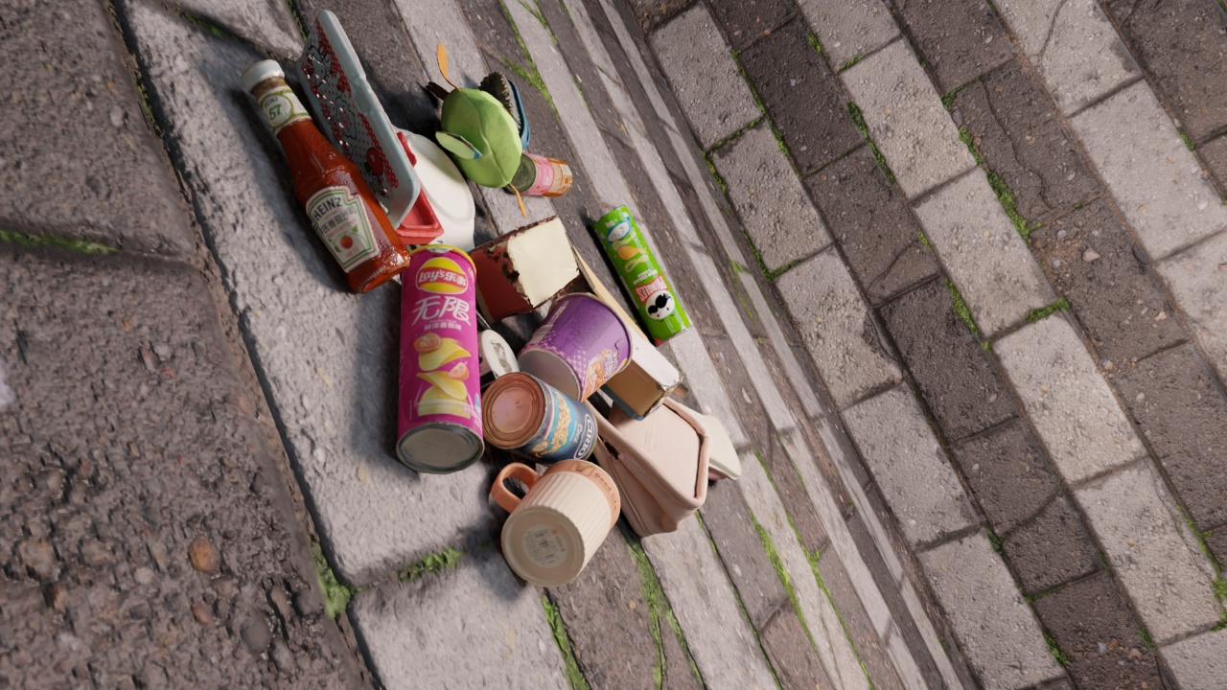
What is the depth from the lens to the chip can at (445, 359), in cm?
76.4
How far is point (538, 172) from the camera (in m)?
1.228
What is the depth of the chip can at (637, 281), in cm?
146.0
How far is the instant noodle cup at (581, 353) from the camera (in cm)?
96.0
